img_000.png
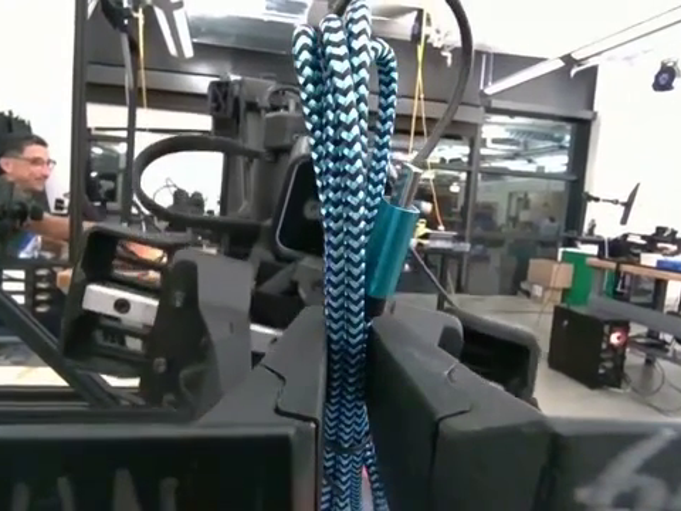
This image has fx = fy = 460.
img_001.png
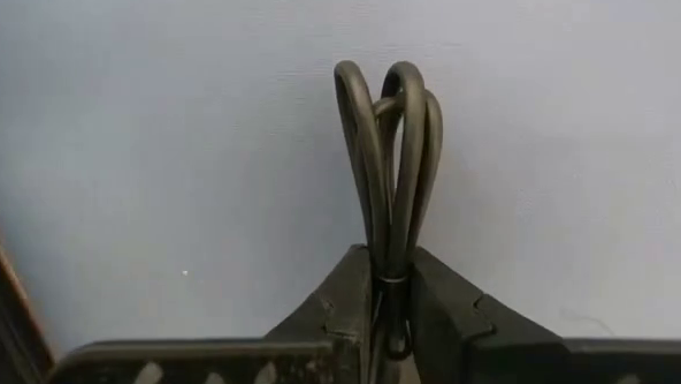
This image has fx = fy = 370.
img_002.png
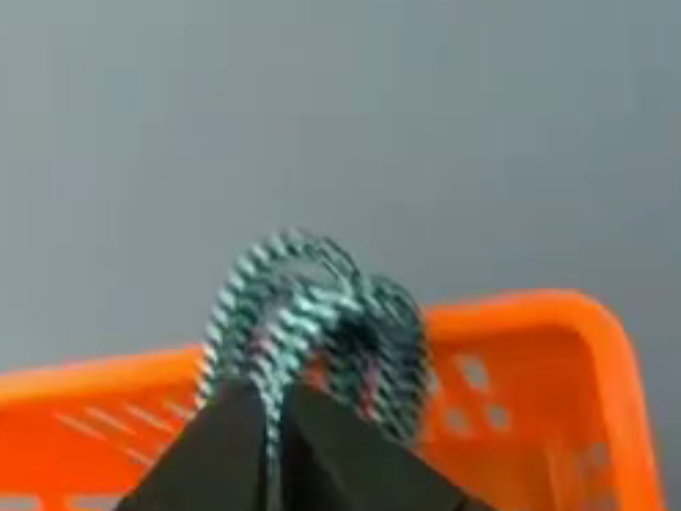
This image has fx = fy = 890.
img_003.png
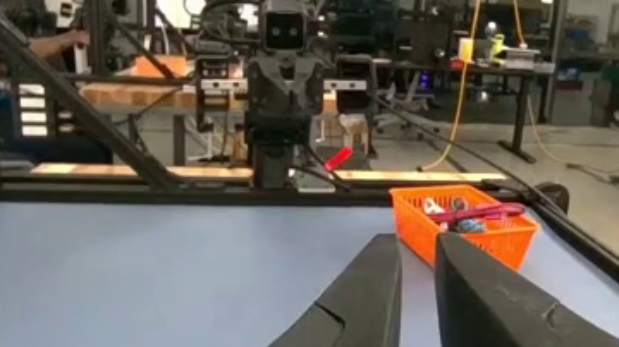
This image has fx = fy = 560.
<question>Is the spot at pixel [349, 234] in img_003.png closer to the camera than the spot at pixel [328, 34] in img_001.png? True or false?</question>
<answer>False</answer>
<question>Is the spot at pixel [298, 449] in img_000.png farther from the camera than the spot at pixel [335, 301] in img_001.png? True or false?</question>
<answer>False</answer>
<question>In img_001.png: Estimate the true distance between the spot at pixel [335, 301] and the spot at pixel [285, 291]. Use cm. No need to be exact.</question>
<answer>6 cm</answer>
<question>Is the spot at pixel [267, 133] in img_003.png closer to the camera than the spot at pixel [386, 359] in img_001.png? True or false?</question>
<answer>False</answer>
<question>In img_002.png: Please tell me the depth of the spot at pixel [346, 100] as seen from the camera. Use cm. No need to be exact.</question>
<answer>19 cm</answer>
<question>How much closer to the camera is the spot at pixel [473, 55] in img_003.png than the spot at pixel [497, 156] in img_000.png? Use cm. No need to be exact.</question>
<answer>84 cm</answer>
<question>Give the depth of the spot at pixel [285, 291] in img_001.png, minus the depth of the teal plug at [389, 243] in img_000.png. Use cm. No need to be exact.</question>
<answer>4 cm</answer>
